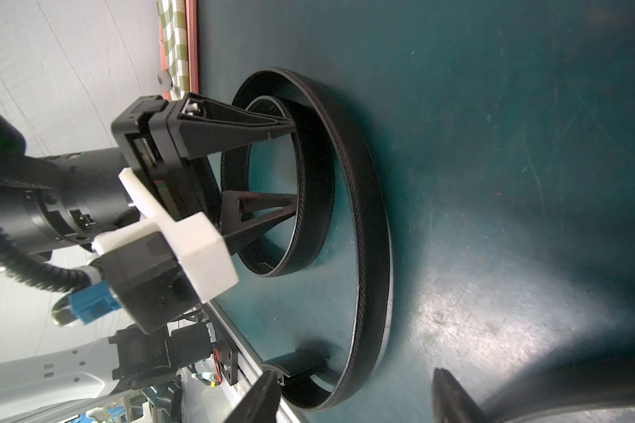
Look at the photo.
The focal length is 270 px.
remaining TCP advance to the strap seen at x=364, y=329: 7 centimetres
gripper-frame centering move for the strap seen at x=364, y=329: 1 centimetre to the right, then 5 centimetres down
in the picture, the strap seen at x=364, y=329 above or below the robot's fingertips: above
